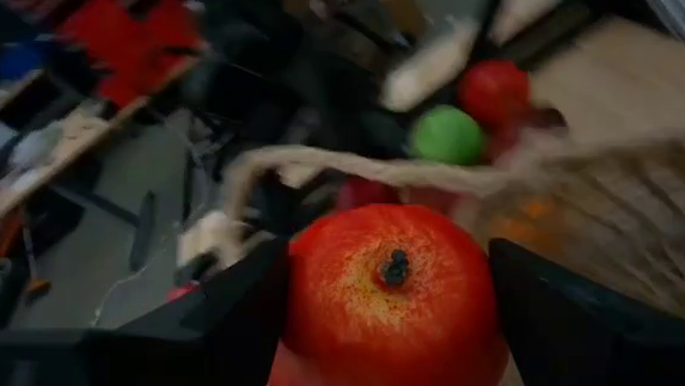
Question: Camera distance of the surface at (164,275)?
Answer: Relative to the camera, the surface at (164,275) sits at a depth of 7.6 ft.

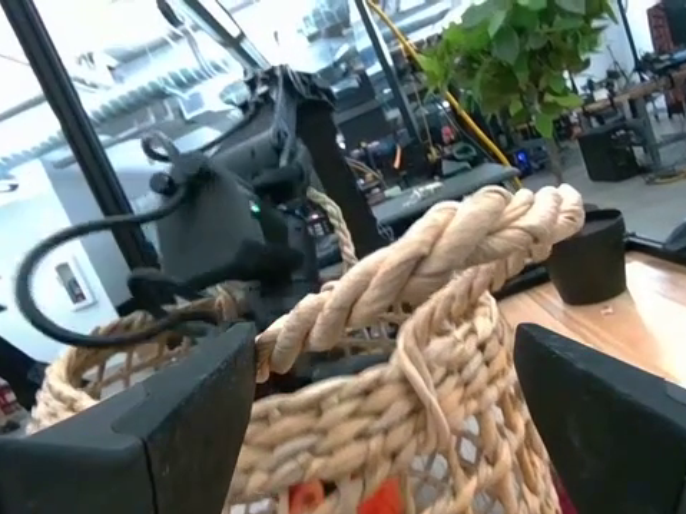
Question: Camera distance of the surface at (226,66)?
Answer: Relative to the camera, the surface at (226,66) sits at a depth of 15.3 ft.

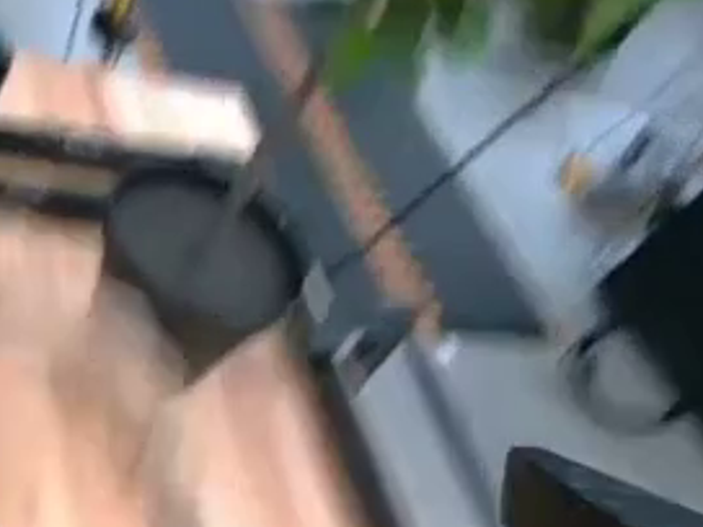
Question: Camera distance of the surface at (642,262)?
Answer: Relative to the camera, the surface at (642,262) sits at a depth of 8.3 ft.

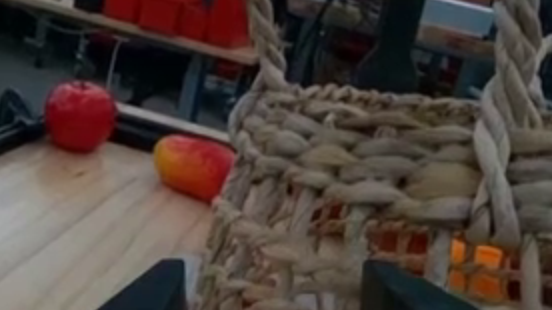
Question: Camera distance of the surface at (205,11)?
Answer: Relative to the camera, the surface at (205,11) sits at a depth of 7.3 ft.

